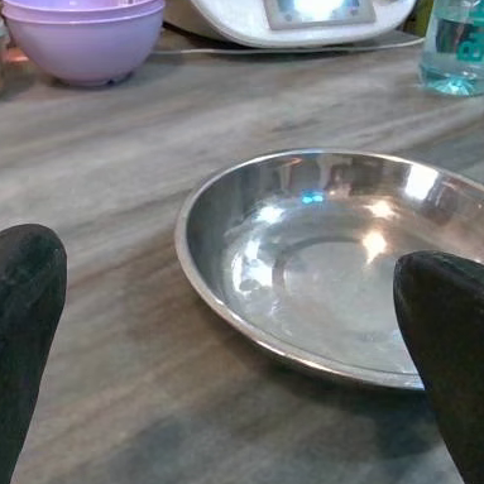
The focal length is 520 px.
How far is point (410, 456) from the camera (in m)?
0.158
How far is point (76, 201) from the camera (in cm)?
28.0
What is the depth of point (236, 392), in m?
0.178
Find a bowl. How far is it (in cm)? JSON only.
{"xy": [85, 52], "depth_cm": 41.2}
